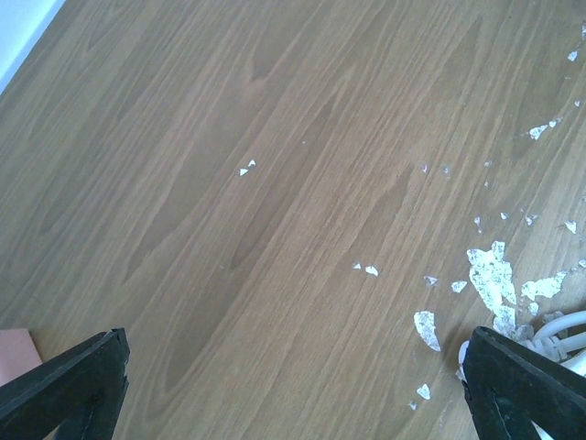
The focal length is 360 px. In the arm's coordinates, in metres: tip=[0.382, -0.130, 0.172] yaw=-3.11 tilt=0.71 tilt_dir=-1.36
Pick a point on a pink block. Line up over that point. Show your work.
Pink block: at (19, 357)
Where the gripper would land: (331, 330)
Error right in the picture: about -0.222 m
Error up in the picture: about -0.017 m
Picture right, in the arm's axes = (cos(yaw), sin(yaw)) = (cos(-3.11), sin(-3.11)) = (-1.000, -0.032)
Picture up, in the arm's axes = (-sin(yaw), cos(yaw)) = (0.032, -1.000)
Move = error right * picture right + error up * picture up = -0.222 * (-1.000, -0.032) + (-0.017) * (0.032, -1.000) = (0.221, 0.024) m
Target = tip + move = (0.382, -0.130) + (0.221, 0.024) = (0.603, -0.106) m
Length of the move = sqrt(0.221^2 + 0.024^2) = 0.222 m
Lined up before moving (within 0.02 m)? 0.222 >= 0.02, so no
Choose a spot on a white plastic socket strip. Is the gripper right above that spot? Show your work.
White plastic socket strip: at (556, 348)
Where the gripper would land: (331, 330)
Error right in the picture: about 0.141 m
Error up in the picture: about -0.012 m
Picture right, in the arm's axes = (cos(yaw), sin(yaw)) = (cos(-3.11), sin(-3.11)) = (-1.000, -0.032)
Picture up, in the arm's axes = (-sin(yaw), cos(yaw)) = (0.032, -1.000)
Move = error right * picture right + error up * picture up = 0.141 * (-1.000, -0.032) + (-0.012) * (0.032, -1.000) = (-0.141, 0.007) m
Target = tip + move = (0.382, -0.130) + (-0.141, 0.007) = (0.241, -0.123) m
Length of the move = sqrt((-0.141)^2 + 0.007^2) = 0.141 m
Lined up (within 0.02 m)? 0.141 >= 0.02, so no
